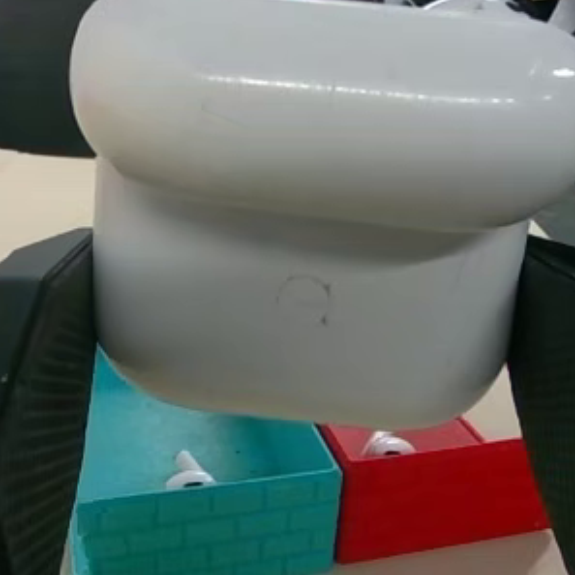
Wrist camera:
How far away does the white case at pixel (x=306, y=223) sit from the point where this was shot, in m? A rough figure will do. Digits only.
0.08
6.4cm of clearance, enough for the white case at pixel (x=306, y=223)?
yes
